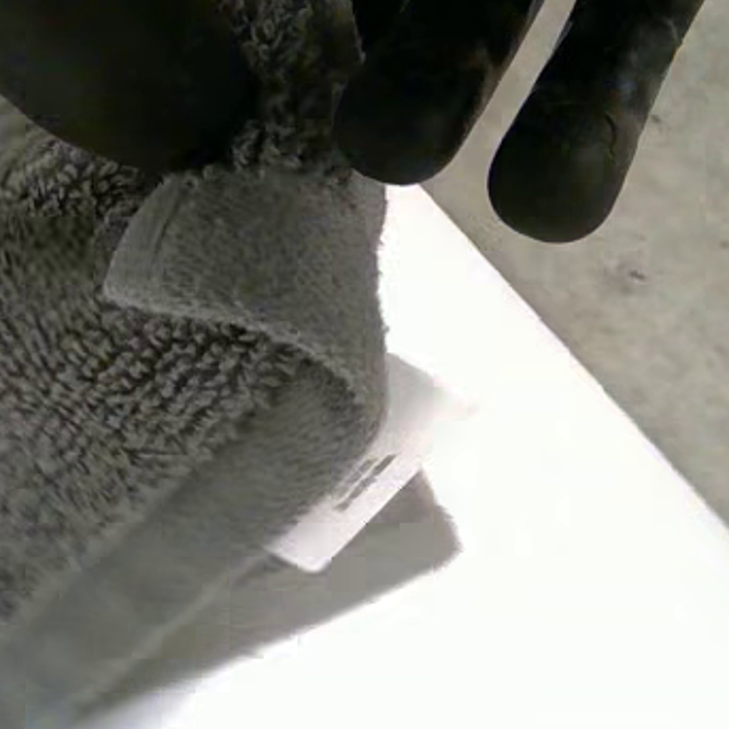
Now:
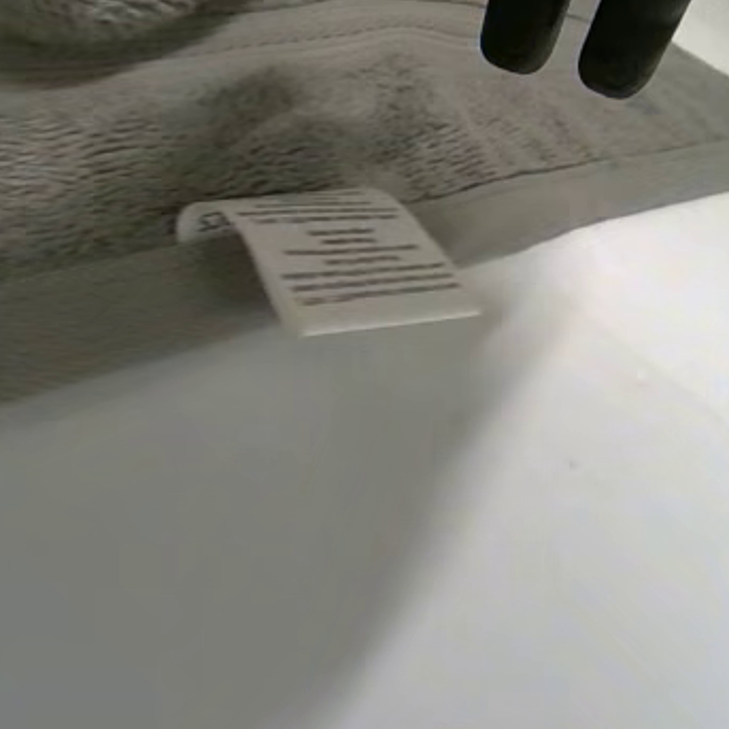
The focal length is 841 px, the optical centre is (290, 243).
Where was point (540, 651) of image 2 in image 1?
out of view
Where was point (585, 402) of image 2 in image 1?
out of view
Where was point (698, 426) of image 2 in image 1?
out of view
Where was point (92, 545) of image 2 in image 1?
out of view
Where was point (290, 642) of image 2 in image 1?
out of view
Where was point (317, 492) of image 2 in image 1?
out of view
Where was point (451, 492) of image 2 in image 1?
out of view
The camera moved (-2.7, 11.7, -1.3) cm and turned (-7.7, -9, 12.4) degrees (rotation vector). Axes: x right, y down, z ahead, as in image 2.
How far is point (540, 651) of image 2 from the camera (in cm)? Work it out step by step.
Match in image 1: out of view, so can't triangulate
Estimated depth ≈ 13.3 cm
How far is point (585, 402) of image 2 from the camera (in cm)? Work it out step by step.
Match in image 1: out of view, so can't triangulate
Estimated depth ≈ 18.2 cm
